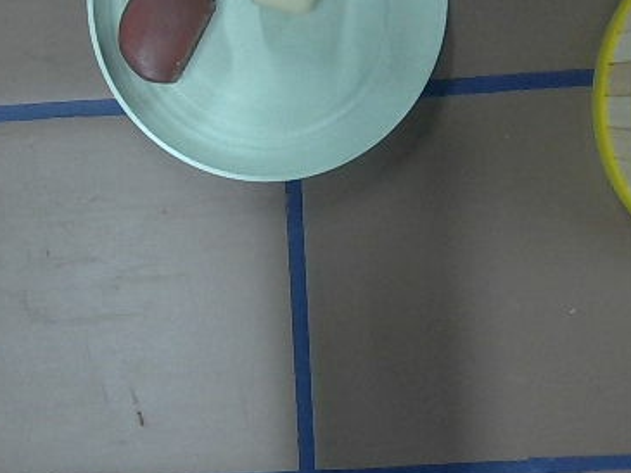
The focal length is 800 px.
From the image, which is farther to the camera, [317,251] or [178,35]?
[317,251]

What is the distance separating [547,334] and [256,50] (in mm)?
245

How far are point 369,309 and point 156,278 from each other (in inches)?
5.15

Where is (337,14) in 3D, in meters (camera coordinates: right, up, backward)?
(0.013, 0.128, -0.463)

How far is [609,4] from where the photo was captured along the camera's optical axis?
47.8cm

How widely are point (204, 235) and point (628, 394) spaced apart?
277 mm

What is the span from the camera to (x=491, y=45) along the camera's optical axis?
477mm

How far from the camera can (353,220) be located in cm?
48.6

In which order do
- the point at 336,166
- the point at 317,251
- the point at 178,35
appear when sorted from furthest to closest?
the point at 317,251, the point at 336,166, the point at 178,35

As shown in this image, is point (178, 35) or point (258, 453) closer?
point (178, 35)

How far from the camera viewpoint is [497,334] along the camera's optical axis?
0.505 m

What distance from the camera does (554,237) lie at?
1.634 ft

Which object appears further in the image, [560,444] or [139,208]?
[560,444]

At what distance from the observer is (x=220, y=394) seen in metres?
0.497

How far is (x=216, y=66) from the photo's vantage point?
0.461 meters

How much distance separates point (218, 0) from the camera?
17.93 inches

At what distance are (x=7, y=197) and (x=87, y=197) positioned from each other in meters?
0.048

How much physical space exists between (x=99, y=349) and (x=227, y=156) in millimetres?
145

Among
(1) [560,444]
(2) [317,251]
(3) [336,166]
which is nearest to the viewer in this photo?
(3) [336,166]

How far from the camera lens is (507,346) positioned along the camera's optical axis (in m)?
0.507

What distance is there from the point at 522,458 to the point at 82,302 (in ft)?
0.950

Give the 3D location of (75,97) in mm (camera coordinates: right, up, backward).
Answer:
(-142, 82, -461)

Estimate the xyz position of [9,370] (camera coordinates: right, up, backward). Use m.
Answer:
(-0.189, -0.083, -0.484)
